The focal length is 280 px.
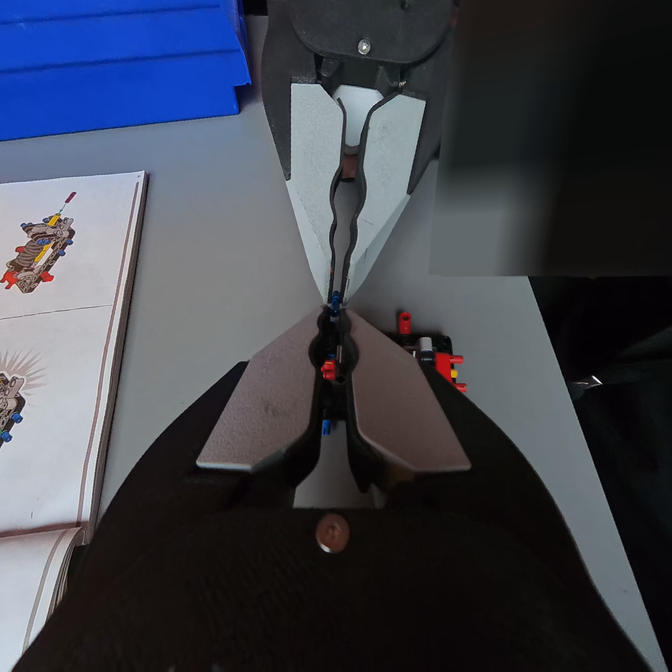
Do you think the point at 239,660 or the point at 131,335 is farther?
the point at 131,335

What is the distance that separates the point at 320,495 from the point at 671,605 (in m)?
0.197

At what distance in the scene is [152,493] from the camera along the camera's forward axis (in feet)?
0.194

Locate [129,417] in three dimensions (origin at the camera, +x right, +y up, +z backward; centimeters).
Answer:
(-12.5, -5.0, -17.1)

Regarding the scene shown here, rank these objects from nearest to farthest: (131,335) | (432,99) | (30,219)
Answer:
(432,99) < (131,335) < (30,219)

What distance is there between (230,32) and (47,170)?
7.80 inches

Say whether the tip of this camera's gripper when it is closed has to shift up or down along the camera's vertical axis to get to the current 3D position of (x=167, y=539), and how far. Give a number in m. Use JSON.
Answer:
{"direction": "down", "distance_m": 0.053}

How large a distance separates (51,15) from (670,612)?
53.0 cm

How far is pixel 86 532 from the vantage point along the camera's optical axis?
145mm

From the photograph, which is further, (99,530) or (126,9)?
(126,9)

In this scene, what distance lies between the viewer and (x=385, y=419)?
75 mm

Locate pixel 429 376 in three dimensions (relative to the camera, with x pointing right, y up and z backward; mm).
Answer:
(30, -13, -90)

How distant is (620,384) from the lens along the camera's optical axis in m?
0.182

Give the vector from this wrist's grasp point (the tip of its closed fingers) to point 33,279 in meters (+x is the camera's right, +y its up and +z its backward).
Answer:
(-0.217, 0.026, -0.051)

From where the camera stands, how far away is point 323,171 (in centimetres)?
13.7

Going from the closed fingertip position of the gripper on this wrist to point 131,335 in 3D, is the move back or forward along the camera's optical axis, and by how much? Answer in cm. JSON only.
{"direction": "forward", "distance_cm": 4.0}

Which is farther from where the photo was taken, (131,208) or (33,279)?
(131,208)

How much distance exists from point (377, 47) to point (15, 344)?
10.59 inches

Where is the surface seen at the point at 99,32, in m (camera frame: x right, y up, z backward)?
(-0.175, 0.225, -0.208)

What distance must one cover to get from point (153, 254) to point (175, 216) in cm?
4.0

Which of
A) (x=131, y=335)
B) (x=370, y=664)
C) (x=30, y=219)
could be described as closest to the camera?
(x=370, y=664)

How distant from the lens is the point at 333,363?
162mm

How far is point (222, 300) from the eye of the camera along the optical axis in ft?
0.662

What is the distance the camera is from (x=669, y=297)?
181 millimetres

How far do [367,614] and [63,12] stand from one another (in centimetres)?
36.4

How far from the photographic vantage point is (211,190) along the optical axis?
0.795 feet

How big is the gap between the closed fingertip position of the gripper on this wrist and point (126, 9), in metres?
0.267
